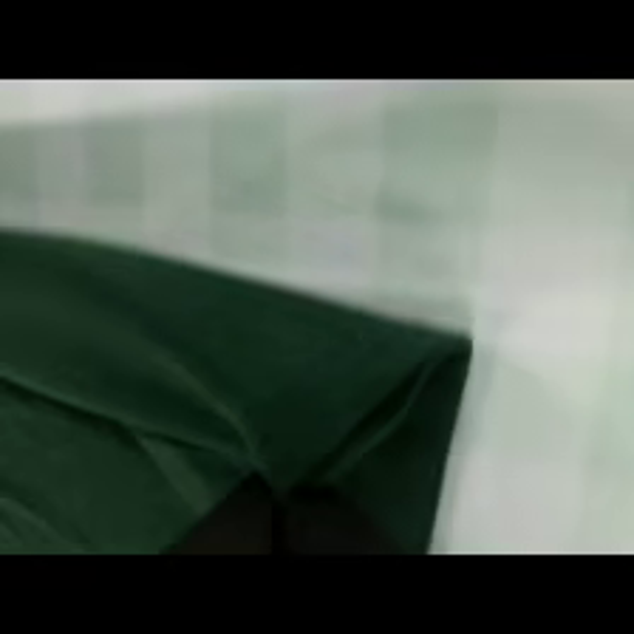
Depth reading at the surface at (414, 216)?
0.227 m
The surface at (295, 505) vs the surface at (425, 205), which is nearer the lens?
The surface at (295, 505)
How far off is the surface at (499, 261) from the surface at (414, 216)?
0.033 m
